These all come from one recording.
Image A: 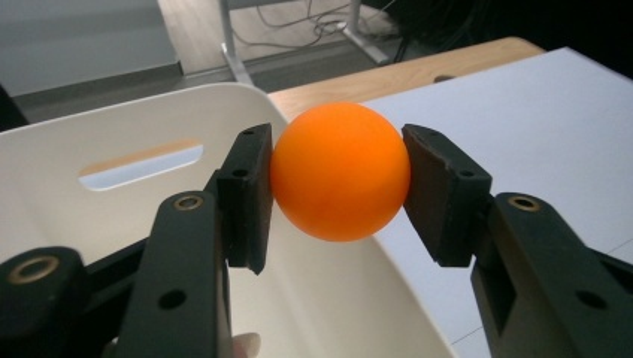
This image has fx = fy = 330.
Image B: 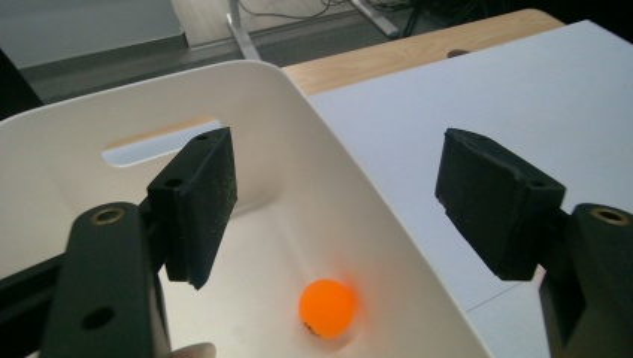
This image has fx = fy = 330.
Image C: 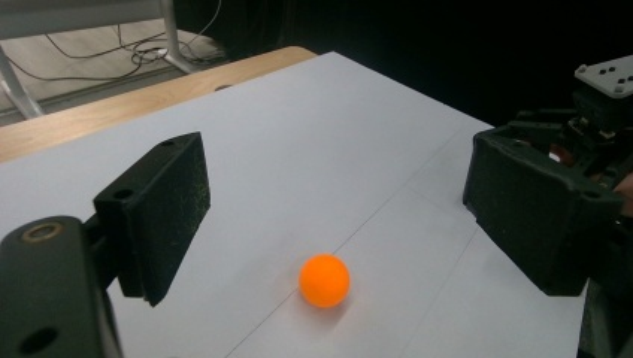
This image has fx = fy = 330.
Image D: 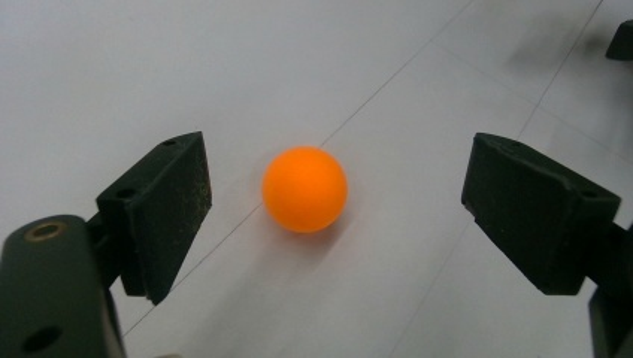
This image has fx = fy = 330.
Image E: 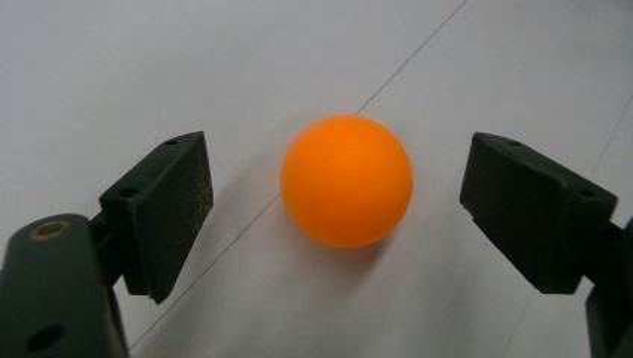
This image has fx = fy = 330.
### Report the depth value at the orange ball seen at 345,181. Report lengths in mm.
84 millimetres

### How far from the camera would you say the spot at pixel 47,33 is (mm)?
129 millimetres

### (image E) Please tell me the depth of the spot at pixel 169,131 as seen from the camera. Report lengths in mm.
121 millimetres

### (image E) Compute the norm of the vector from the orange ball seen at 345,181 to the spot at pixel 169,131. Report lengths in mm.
75 millimetres

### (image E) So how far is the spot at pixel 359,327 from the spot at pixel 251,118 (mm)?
85 millimetres

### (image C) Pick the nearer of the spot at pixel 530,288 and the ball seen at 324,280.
the ball seen at 324,280

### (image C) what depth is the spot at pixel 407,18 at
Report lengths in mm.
1232 millimetres

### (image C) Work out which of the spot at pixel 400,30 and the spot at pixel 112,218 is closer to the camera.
the spot at pixel 112,218

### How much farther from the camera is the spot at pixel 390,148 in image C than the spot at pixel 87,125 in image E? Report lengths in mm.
329 millimetres

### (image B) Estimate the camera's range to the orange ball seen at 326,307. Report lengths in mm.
241 millimetres

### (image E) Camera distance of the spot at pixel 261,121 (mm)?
127 millimetres

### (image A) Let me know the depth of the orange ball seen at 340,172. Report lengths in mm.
92 millimetres

